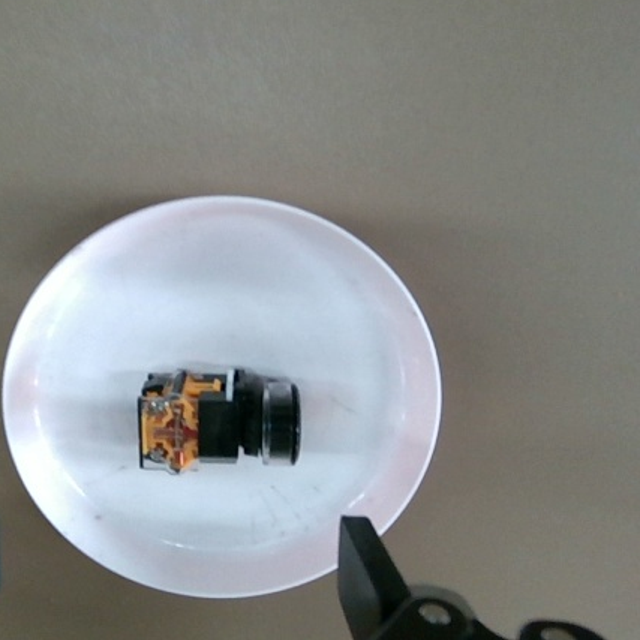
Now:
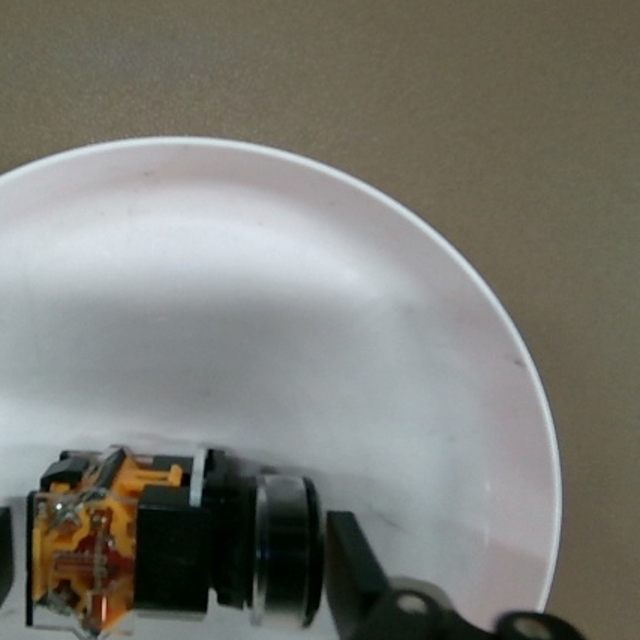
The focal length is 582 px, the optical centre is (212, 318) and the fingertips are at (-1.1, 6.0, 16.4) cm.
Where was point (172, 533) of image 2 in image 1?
[217, 416]
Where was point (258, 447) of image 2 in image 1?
[265, 365]
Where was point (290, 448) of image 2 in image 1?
[284, 366]
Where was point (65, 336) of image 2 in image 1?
[146, 307]
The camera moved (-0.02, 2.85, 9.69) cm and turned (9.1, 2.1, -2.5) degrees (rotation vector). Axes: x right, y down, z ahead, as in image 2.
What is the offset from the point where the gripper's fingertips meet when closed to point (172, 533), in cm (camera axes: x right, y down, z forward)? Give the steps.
Same point in image 1: (217, 416)
Lens distortion: small
Without the rotation = (217, 416) rotated by (-9.1, -2.1, 2.5) degrees = (189, 514)
Shift in y = 514 - 533 = -19 px
Pixels from centre = 514 - 318 = 196 px
Depth = (focal length · move down - pixels from centre · move ahead) / shift = (582 · 2.85 - 196 · 9.69) / (-19) = (1658.7 - 1899.24) / (-19) = -240.54 / (-19) = 12.7 cm
Right of the camera = (x - centre x) · depth / focal length = (172 - 212) · 12.7 / 582 = -0.9 cm
Down from the camera = (y - centre y) · depth / focal length = (533 - 318) · 12.7 / 582 = 4.7 cm
Offset = (right, down, depth) - fingertips = (-0.9, 4.7, 12.7) - (-1.1, 6.0, 16.4) = (0.2, -1.3, -3.7) cm
Is that point where the fingertips would close? maybe
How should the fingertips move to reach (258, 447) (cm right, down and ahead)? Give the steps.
Same point in image 1: (265, 365)
Lens distortion: small
Without the rotation = (265, 365) rotated by (-9.1, -2.1, 2.5) degrees = (240, 462)
Shift in x = 240 - 258 = -18 px
Pixels from centre = 240 - 212 = 28 px
Depth = (focal length · move right - pixels from centre · move ahead) / shift = (582 · (-0.02) - 28 · 9.69) / (-18) = (-11.64 - 271.32) / (-18) = -282.96 / (-18) = 15.7 cm
Right of the camera = (x - centre x) · depth / focal length = (258 - 212) · 15.7 / 582 = 1.2 cm
Down from the camera = (y - centre y) · depth / focal length = (447 - 318) · 15.7 / 582 = 3.5 cm
Offset = (right, down, depth) - fingertips = (1.2, 3.5, 15.7) - (-1.1, 6.0, 16.4) = (2.3, -2.5, -0.7) cm
Is that point where the fingertips would close? no
